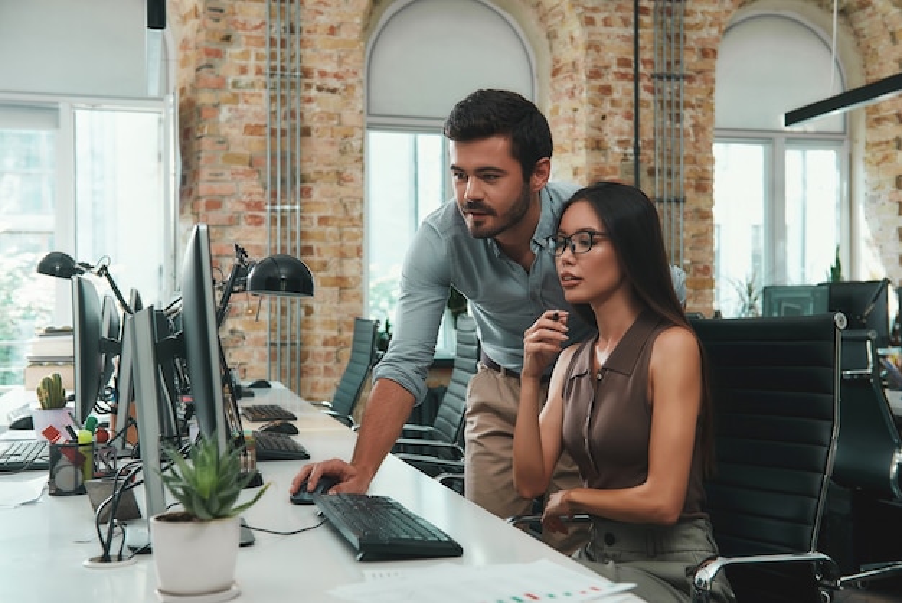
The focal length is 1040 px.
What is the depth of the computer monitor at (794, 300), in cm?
519.9
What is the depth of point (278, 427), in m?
3.156
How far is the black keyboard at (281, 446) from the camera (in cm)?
263.9
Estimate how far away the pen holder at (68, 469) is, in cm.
213.9
